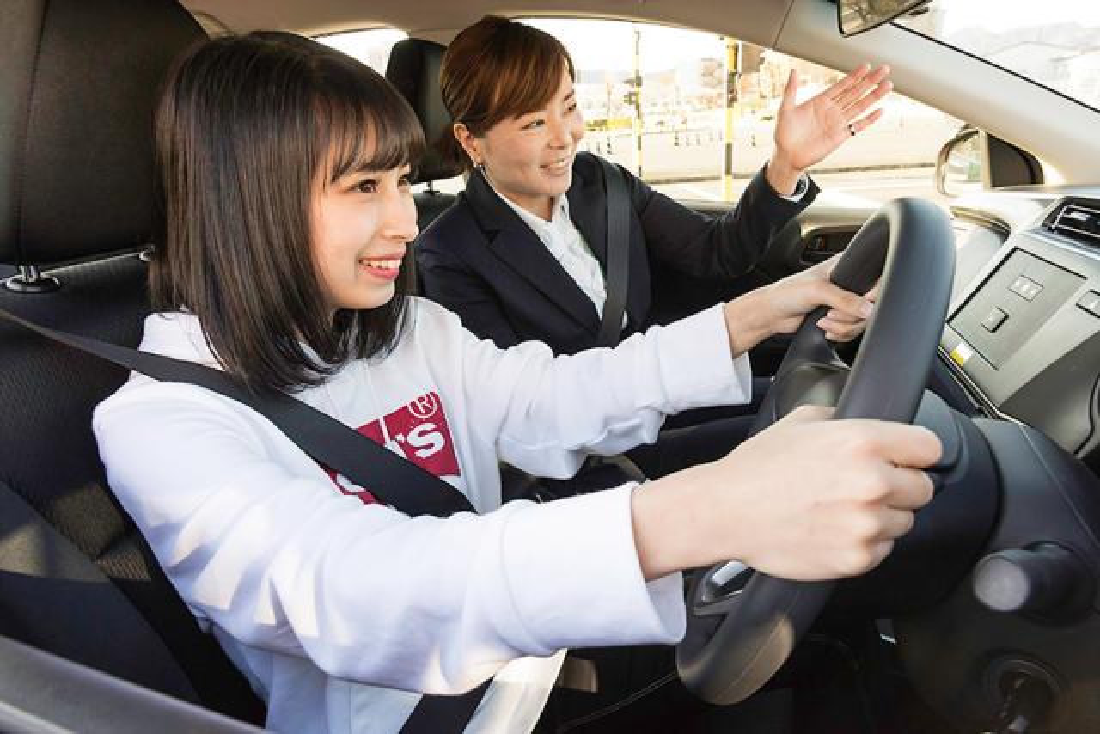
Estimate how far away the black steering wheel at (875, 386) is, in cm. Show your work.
Edge pixels: (932, 205), (704, 700)
Actual size ≈ 41.7 cm
Size in pixels = √((932 - 704)² + (700 - 205)²) = 545 px
Focal length ≈ 830 px
Depth = focal length · actual size / size in pixels = 830 · 41.7 / 545 = 63.5 cm
